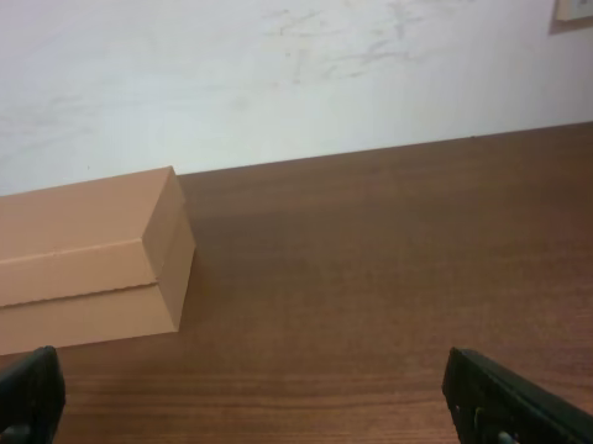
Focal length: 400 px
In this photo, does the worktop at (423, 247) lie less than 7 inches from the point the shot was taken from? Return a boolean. false
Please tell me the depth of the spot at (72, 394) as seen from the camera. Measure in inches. 11.5 inches
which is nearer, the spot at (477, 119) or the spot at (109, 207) the spot at (109, 207)
